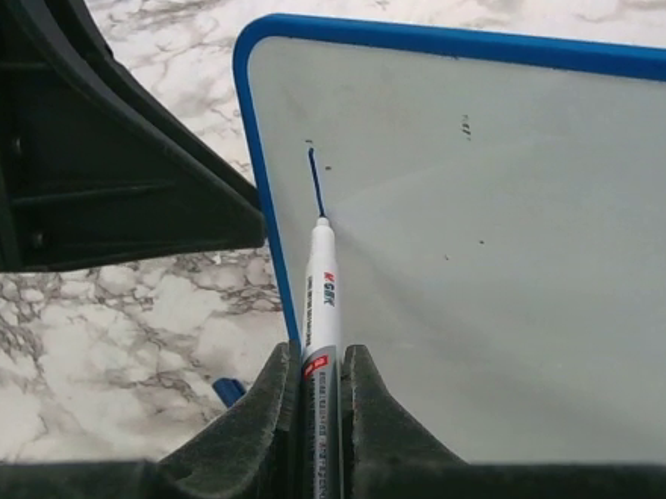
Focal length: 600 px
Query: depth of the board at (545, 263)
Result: About 16.6cm.
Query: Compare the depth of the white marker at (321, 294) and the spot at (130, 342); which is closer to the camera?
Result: The white marker at (321, 294).
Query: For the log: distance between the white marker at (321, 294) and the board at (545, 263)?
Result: About 6.4cm.
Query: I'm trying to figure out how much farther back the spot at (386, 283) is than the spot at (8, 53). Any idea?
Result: About 3.4cm.
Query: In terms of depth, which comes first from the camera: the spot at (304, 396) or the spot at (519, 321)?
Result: The spot at (304, 396).
